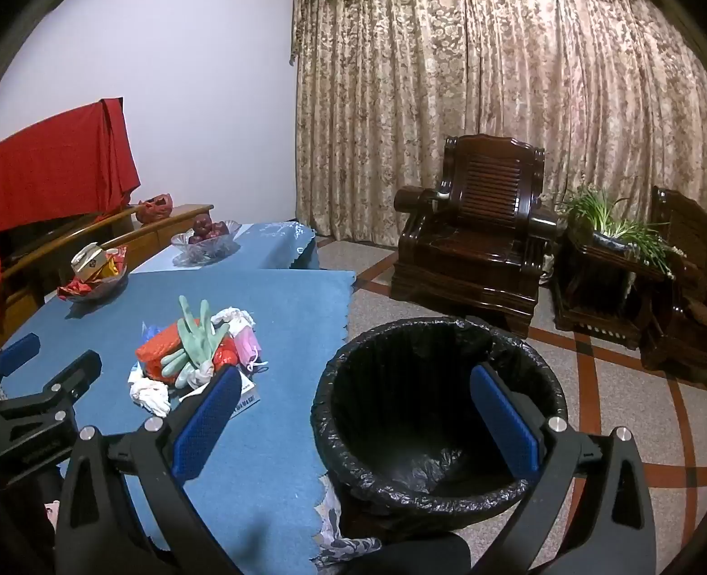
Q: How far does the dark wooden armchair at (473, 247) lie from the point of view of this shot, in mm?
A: Approximately 1302 mm
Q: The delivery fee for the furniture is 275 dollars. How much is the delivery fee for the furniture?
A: 275 dollars
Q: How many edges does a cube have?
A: Twelve edges
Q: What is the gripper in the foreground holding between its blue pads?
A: The gripper is not holding anything between its blue pads.
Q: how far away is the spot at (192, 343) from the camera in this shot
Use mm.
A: Approximately 381 mm
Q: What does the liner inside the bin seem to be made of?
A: The liner seems to be made of thin black plastic.
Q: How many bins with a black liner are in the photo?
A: There is one bin with a black liner.
